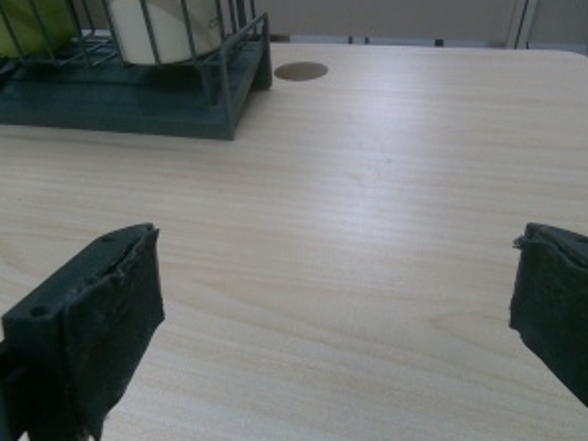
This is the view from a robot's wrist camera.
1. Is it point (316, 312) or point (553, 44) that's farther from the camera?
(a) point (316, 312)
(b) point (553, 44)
b
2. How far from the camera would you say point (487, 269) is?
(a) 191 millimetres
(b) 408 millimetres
a
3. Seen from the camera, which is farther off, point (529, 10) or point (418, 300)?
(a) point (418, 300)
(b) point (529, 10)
b
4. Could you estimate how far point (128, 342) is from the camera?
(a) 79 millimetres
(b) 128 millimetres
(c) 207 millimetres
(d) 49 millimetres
a
